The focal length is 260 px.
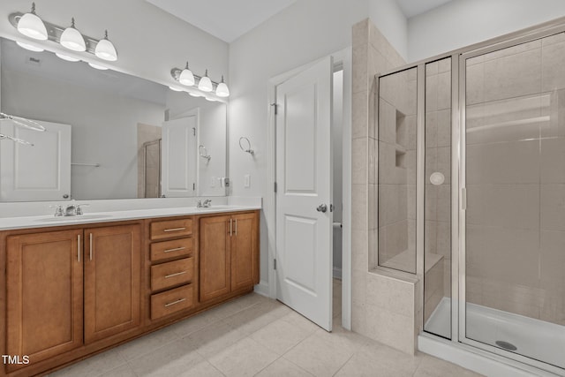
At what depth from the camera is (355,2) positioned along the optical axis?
188cm

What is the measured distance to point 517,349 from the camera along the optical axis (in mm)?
1457

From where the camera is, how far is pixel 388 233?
1.93 metres

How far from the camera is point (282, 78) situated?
7.76ft

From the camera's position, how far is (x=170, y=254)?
1906 mm

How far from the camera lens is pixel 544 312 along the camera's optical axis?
57.9 inches

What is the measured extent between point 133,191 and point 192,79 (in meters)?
1.21

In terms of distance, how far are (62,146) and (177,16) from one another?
159 cm

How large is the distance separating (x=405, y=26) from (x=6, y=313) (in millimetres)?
3570

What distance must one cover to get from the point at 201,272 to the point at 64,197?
1131mm

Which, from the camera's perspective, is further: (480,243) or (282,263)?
(282,263)

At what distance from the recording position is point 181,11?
2398mm

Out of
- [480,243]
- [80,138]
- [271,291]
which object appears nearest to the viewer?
[480,243]

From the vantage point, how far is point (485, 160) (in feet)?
5.03

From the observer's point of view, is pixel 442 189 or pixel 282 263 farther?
pixel 282 263

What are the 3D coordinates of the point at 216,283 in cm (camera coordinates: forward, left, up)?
(221, 57, -82)

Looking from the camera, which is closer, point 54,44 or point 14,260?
point 14,260

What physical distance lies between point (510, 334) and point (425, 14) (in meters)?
2.64

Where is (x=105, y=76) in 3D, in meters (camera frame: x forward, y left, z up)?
(2.08, 1.44, 0.91)

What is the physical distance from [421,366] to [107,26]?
3281mm

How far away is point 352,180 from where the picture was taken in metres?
1.92

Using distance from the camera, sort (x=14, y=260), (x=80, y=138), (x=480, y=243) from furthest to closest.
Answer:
(x=80, y=138) → (x=480, y=243) → (x=14, y=260)

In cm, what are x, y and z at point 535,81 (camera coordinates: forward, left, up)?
(141, -139, 59)
